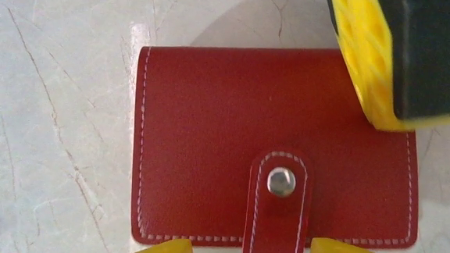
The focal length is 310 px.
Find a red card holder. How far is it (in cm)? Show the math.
Position in the image: (273, 146)
Edge pixels: (132, 154), (416, 158)
Span in the image = √((416 - 132)² + (158 - 154)²) = 284 px
Physical span ≈ 10.2 cm
Distance = focal length × physical span / span in the image = 310 × 10.2 / 284 = 11.1 cm
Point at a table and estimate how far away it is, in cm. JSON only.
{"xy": [70, 108], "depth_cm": 13.7}
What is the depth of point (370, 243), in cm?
10.8
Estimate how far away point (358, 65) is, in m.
0.091
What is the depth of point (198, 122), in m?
0.110
